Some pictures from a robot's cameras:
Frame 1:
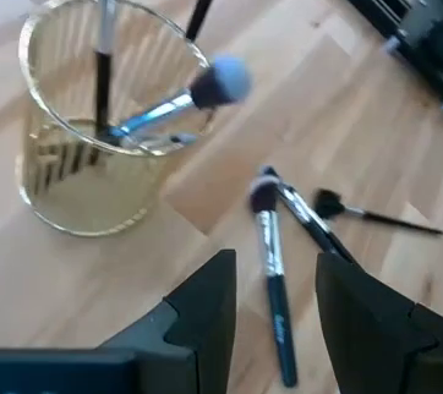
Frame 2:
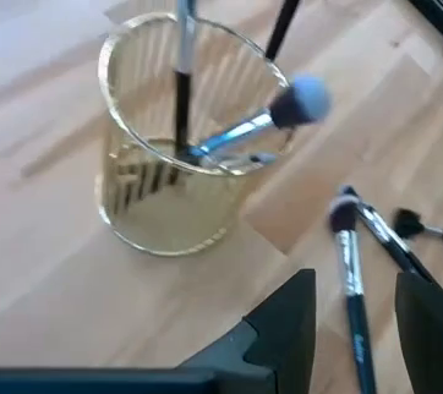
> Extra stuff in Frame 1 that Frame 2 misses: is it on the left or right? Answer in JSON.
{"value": "right"}
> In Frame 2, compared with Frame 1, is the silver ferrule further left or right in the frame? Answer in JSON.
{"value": "right"}
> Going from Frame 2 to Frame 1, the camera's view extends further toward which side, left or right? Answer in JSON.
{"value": "right"}
